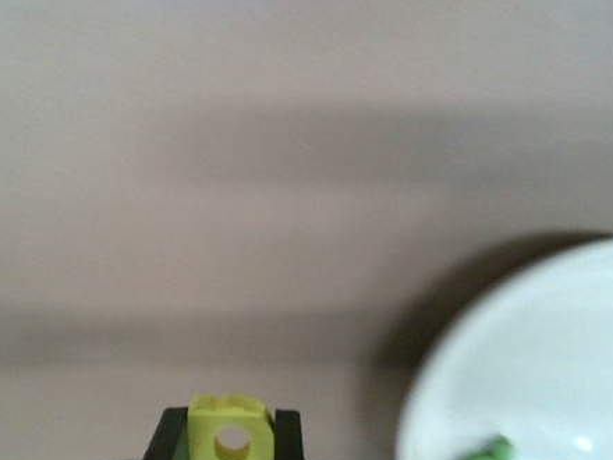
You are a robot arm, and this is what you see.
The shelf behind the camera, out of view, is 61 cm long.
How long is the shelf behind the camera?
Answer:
61 cm
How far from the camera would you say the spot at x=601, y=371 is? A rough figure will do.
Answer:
Approximately 11 inches
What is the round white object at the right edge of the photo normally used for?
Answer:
It is normally used for holding or serving food.
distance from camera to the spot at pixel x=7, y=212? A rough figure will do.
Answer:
Approximately 9 inches
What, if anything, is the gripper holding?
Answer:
It is holding a yellow piece with a round hole in it.
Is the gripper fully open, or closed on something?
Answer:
Closed on something
